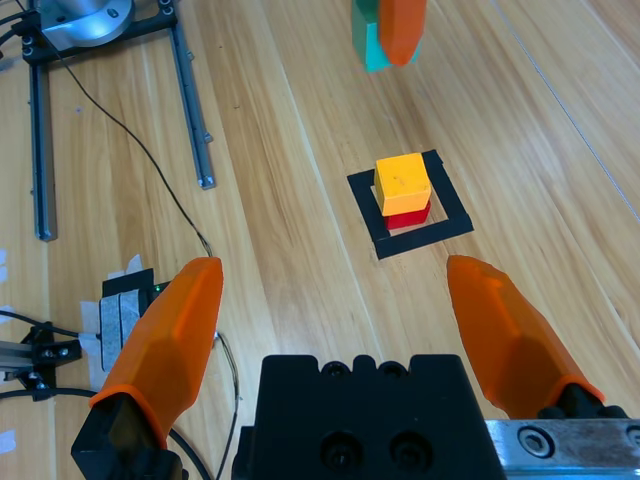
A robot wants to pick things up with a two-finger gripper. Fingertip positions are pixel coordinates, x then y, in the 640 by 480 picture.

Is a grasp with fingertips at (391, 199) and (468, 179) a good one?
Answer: No

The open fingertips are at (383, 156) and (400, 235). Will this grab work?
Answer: Yes

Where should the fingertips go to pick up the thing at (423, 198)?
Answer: [[366, 199], [432, 186]]

